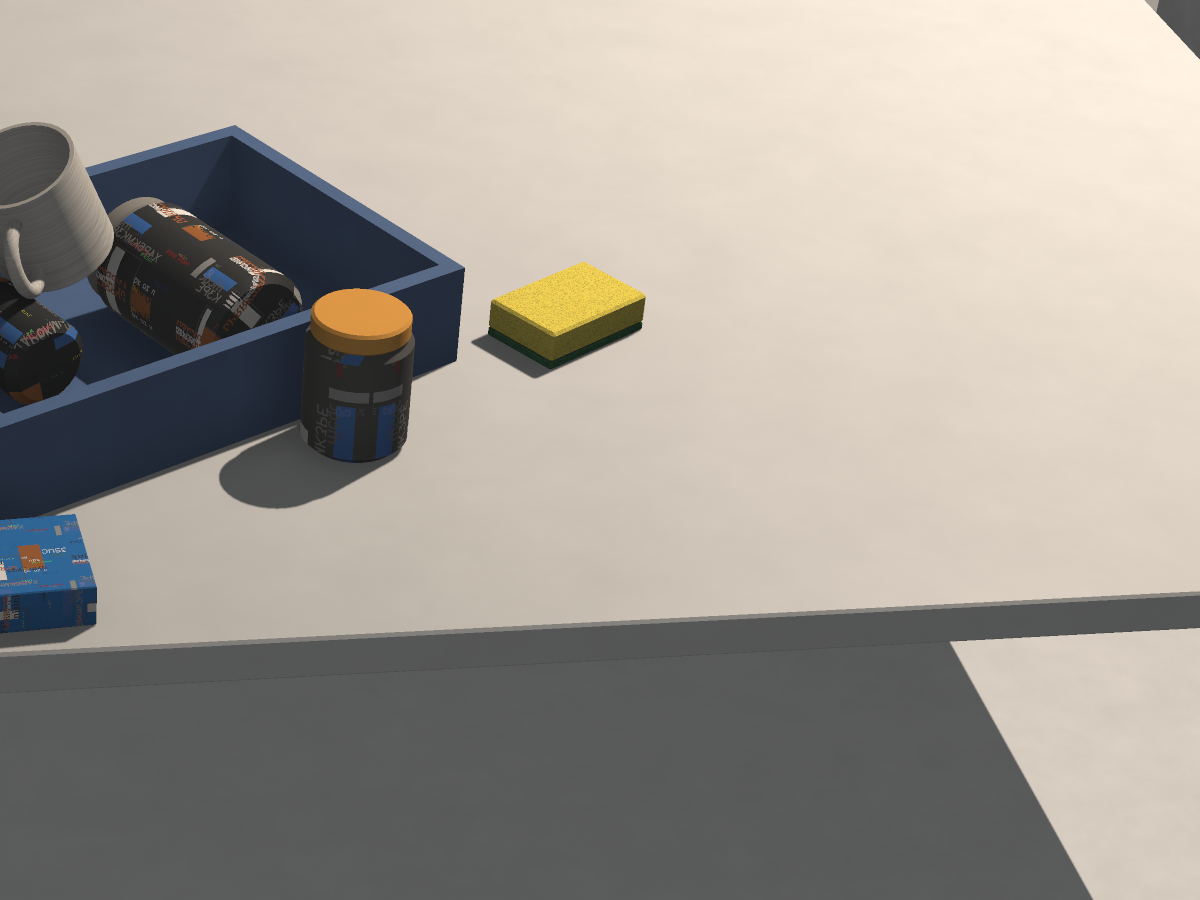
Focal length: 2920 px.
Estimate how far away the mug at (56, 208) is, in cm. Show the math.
True size: about 10.9 cm
Endpoints: (56, 126), (56, 289)
Size in pixels = 289 - 126 = 163 px
Distance from the camera = focal length * true size / size in pixels = 2920 * 10.9 / 163 = 195.3 cm
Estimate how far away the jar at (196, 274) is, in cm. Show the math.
True size: about 8.5 cm
Endpoints: (154, 340), (223, 235)
Size in pixels = sqrt((223 - 154)^2 + (340 - 235)^2) = 126 px
Distance from the camera = focal length * true size / size in pixels = 2920 * 8.5 / 126 = 197.0 cm
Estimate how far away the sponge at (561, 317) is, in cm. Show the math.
True size: about 10.6 cm
Endpoints: (502, 342), (632, 288)
Size in pixels = sqrt((632 - 502)^2 + (342 - 288)^2) = 141 px
Distance from the camera = focal length * true size / size in pixels = 2920 * 10.6 / 141 = 219.5 cm
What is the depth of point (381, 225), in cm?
205.8
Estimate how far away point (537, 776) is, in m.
2.902
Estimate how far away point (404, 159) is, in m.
2.317
